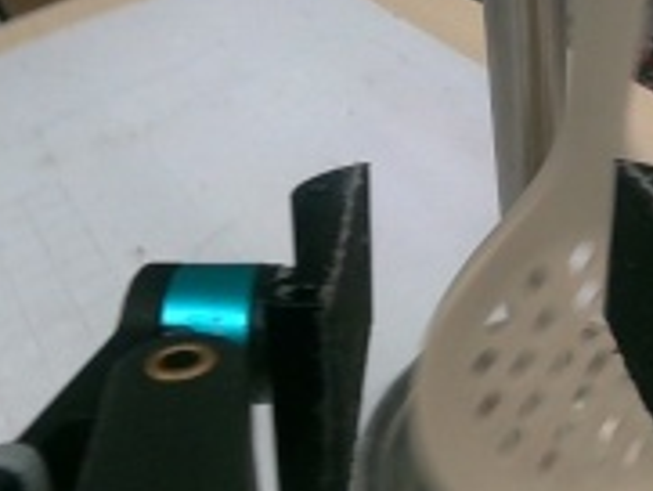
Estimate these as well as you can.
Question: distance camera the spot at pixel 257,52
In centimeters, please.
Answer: I'd estimate 57.1 centimetres.

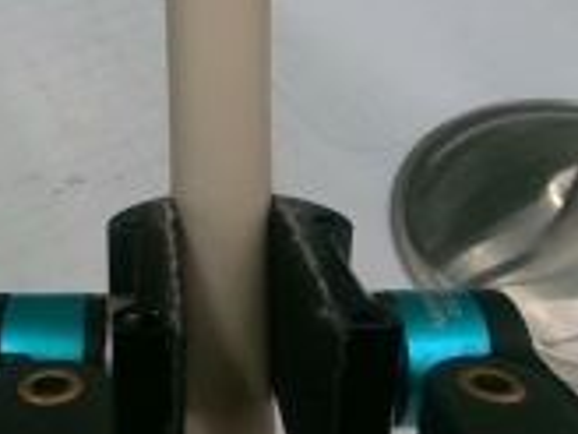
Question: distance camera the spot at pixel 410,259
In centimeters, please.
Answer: I'd estimate 31.9 centimetres.

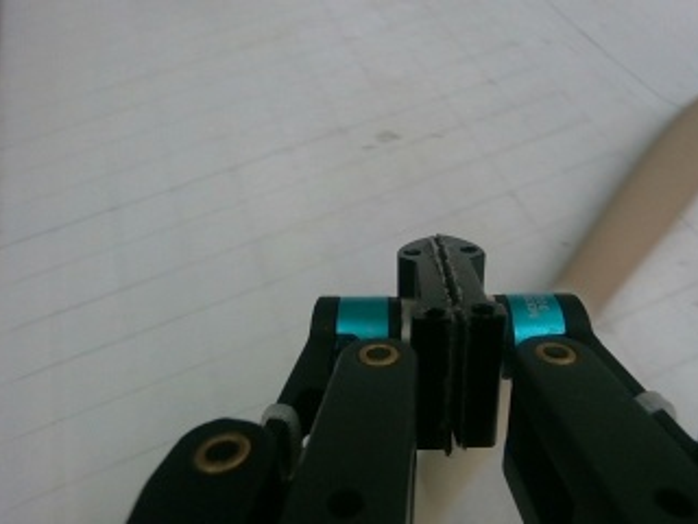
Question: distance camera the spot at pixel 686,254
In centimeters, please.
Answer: I'd estimate 14.9 centimetres.

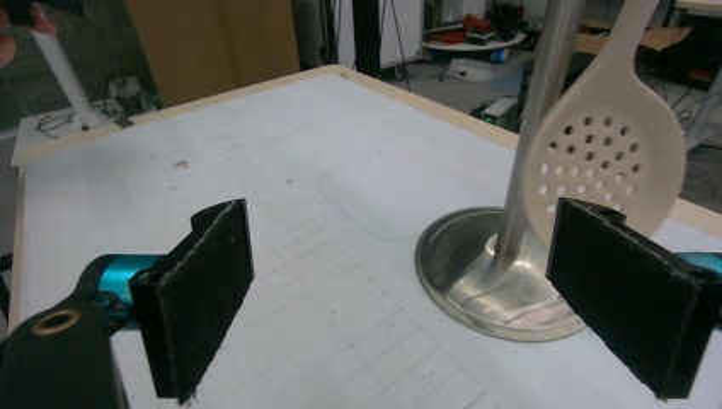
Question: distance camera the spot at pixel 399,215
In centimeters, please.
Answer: I'd estimate 36.5 centimetres.

